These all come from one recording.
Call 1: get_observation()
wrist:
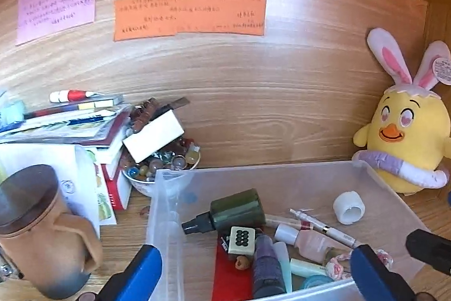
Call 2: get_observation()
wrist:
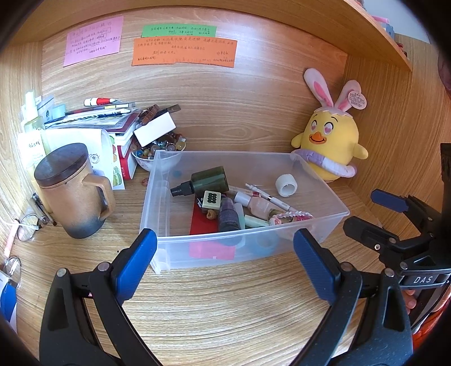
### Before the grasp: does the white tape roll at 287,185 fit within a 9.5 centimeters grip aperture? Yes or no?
yes

